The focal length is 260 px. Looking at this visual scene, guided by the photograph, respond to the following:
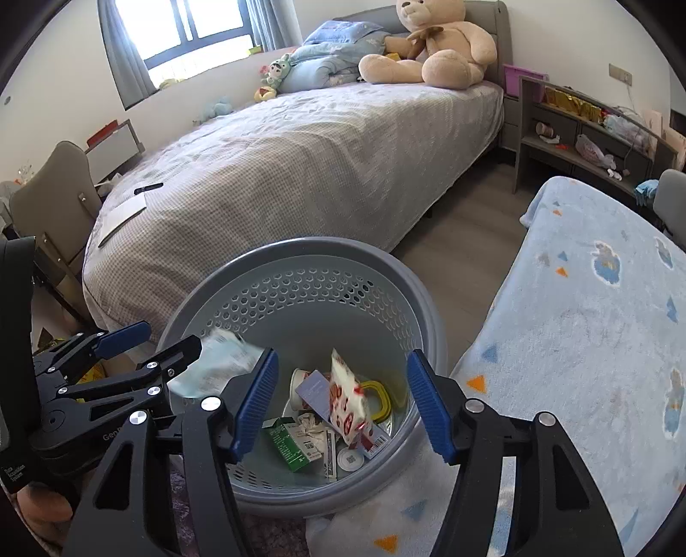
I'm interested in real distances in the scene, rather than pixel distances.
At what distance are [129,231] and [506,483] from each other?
569mm

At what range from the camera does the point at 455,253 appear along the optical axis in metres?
0.85

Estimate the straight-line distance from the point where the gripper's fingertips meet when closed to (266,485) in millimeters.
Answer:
151

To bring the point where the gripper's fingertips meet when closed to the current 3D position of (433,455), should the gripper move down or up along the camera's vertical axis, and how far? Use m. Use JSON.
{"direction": "down", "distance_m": 0.077}

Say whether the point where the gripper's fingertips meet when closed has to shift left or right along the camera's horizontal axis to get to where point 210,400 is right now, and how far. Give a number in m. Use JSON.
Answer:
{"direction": "left", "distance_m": 0.045}

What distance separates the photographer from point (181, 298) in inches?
15.53

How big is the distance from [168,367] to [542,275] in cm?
32.8

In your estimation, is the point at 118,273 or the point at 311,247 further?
the point at 118,273

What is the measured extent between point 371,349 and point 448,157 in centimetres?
79.8

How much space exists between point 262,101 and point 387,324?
66.80 inches

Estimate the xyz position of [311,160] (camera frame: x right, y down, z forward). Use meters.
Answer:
(-0.062, -0.250, 0.473)

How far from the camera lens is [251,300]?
0.31 meters

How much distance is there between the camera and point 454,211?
1.01 metres

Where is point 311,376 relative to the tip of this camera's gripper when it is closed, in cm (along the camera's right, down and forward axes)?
(-4.5, 8.4, 21.2)

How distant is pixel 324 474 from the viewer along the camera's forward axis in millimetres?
315

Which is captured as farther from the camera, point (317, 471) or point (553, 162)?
point (553, 162)

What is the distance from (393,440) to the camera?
5.24 inches

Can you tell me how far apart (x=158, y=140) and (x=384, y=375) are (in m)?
1.78

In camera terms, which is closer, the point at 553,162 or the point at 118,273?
the point at 118,273

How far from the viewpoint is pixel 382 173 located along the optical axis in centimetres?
61.3

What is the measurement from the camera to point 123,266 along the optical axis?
313 mm

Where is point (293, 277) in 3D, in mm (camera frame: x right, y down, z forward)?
(-59, -12, 309)

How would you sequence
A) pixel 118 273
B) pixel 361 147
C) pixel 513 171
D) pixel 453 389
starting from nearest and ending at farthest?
pixel 453 389
pixel 118 273
pixel 361 147
pixel 513 171

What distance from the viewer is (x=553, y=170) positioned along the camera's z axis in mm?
1068

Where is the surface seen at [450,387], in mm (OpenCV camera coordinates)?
(39, 36, 85)

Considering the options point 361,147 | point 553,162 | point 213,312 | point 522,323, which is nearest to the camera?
point 522,323

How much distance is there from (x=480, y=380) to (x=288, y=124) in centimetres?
61.6
